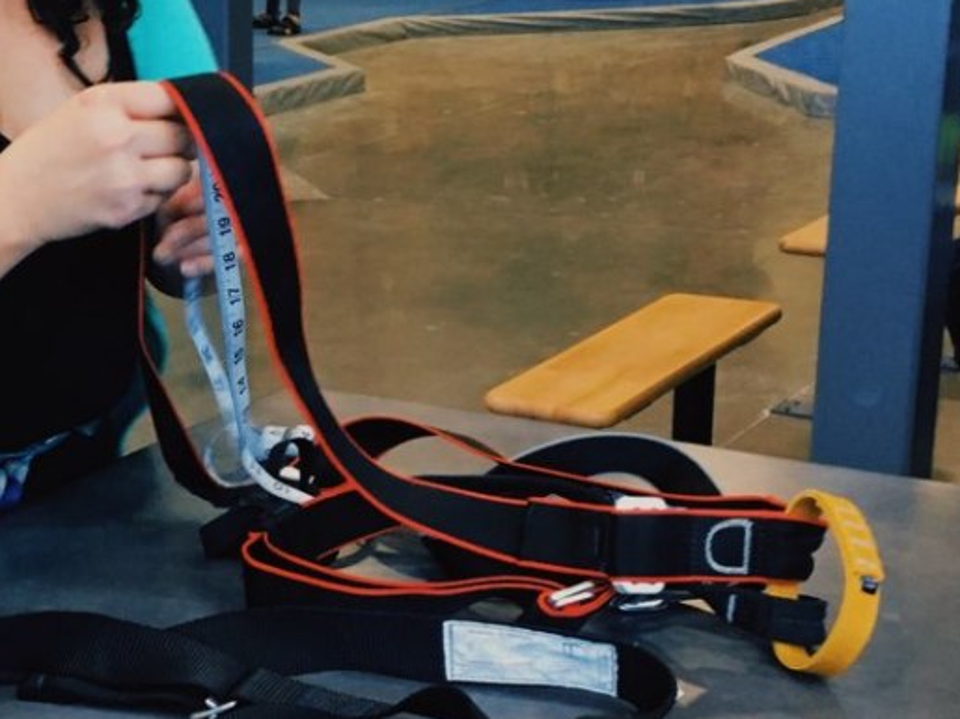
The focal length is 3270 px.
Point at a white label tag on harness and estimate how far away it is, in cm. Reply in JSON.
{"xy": [524, 658], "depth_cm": 170.0}
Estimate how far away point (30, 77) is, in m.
2.135
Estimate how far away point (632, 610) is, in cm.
179.5
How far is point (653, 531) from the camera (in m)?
1.775
